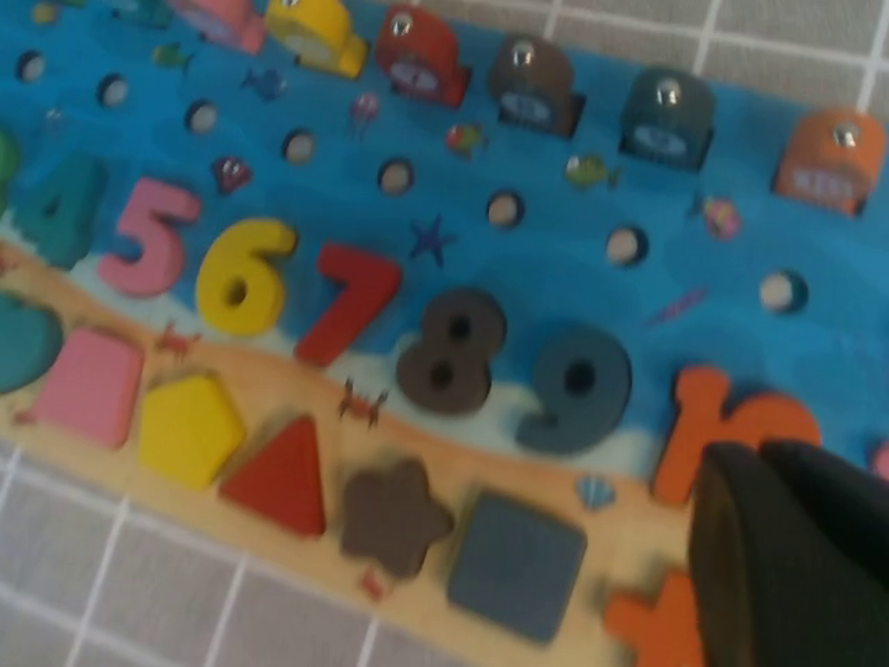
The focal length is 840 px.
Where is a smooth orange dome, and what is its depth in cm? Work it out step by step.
Location: (829, 159)
Edges: (789, 144), (879, 171)
Span in the image = √((879 − 789)² + (171 − 144)²) = 94 px
Actual span ≈ 2.3 cm
Depth = focal length × actual span ÷ span in the image = 840 × 2.3 ÷ 94 = 20.6 cm
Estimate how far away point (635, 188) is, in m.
0.256
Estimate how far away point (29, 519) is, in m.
0.306
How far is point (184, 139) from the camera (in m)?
0.301
